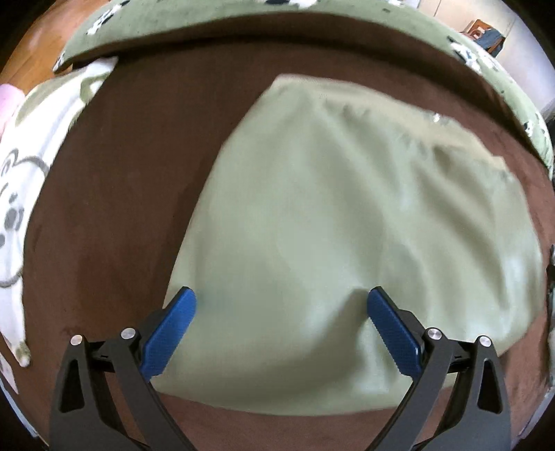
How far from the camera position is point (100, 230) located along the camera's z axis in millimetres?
166

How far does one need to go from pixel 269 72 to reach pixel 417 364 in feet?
1.132

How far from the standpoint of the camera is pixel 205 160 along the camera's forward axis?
196 millimetres

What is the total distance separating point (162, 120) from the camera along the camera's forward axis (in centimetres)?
21.5

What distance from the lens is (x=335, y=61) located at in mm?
270

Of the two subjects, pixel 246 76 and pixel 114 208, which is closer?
pixel 114 208

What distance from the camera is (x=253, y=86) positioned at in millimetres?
237

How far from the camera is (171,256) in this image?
6.39 inches

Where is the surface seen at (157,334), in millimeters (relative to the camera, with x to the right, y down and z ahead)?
(-49, 42, 67)

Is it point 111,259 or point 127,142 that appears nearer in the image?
point 111,259

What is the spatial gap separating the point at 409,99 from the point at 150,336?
0.414m

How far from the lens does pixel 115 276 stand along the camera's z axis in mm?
151

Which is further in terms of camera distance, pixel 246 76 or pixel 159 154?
pixel 246 76

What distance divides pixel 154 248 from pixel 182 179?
0.071 meters

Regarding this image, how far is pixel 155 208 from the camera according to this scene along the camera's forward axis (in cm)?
17.7

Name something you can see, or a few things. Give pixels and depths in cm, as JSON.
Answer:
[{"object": "brown bed cover", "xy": [121, 215], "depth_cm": 17.3}]

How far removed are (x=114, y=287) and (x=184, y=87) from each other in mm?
276

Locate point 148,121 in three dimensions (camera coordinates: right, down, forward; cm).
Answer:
(-17.3, -14.1, 21.5)
